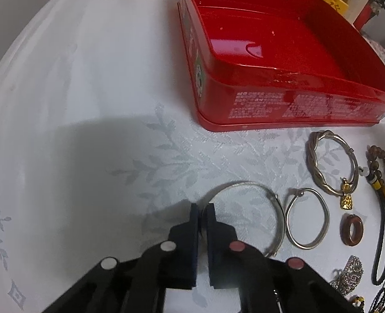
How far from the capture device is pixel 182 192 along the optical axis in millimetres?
129

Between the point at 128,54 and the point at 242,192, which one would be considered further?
the point at 128,54

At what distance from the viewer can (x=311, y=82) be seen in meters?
0.10

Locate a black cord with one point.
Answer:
(382, 239)

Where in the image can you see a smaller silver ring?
[306, 247]

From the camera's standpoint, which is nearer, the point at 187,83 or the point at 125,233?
the point at 125,233

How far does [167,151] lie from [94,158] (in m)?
0.06

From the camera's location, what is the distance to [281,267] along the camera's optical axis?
0.212 feet

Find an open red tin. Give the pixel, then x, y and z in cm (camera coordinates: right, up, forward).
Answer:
(294, 109), at (7.5, 3.6, 12.4)

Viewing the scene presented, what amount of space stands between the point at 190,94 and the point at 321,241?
0.17m

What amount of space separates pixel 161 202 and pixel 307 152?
0.425ft

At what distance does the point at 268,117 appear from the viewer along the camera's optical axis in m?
0.13

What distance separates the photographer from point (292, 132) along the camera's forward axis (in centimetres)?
15.2

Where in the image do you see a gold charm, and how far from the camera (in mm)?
(346, 201), 131 mm

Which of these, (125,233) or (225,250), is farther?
(125,233)

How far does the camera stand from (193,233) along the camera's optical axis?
0.293 feet

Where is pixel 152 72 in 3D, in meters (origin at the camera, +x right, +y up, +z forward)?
(-0.038, 0.080, 0.166)

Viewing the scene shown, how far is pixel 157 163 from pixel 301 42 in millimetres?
273

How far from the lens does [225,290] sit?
0.11 meters

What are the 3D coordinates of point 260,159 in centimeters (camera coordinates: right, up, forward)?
(5.2, -0.2, 14.1)

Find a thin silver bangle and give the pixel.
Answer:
(243,182)

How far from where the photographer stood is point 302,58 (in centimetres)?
19.8

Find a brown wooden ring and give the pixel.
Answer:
(344, 230)
